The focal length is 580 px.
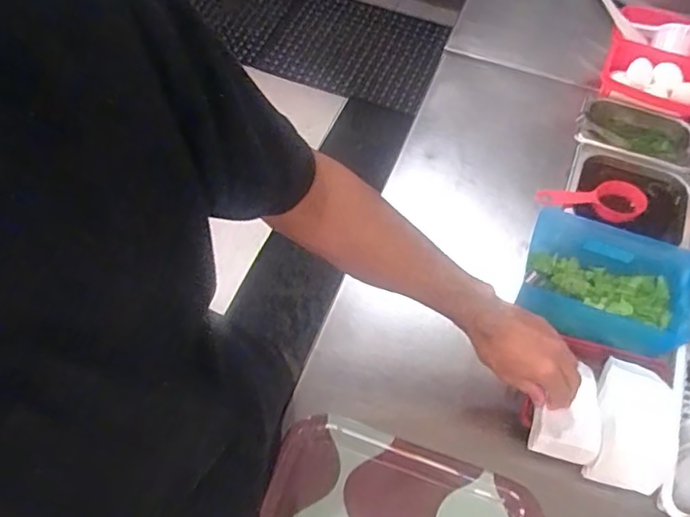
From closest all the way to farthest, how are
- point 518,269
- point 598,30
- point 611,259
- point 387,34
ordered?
point 611,259 < point 518,269 < point 598,30 < point 387,34

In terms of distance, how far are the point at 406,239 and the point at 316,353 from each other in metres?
0.277

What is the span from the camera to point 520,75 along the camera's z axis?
1022 millimetres

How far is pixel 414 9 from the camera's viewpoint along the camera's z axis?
230.7cm

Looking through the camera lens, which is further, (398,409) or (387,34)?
(387,34)

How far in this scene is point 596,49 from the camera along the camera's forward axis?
3.240ft

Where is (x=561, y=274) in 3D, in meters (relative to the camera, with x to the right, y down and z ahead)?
(0.297, 0.021, 0.772)

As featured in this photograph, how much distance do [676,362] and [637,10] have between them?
649 millimetres

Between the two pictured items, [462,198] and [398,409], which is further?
[462,198]

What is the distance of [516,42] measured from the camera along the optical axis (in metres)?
1.033

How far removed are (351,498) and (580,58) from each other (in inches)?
32.55

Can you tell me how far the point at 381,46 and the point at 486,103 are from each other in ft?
4.951

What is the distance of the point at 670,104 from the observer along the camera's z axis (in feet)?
2.840

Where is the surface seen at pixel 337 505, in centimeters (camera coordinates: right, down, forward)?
(-0.7, 27.9, 65.0)

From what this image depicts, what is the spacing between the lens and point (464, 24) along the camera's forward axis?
3.460ft

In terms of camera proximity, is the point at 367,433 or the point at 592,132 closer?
the point at 367,433

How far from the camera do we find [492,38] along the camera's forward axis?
104.0 cm

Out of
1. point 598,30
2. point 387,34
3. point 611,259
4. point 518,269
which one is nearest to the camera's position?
point 611,259

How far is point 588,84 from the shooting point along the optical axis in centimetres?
98.9

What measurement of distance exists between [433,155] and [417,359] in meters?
0.333

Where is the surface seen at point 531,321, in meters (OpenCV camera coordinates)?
(0.202, 0.068, 0.611)

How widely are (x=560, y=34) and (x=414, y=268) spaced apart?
0.701m

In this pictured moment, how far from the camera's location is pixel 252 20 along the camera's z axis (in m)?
2.436
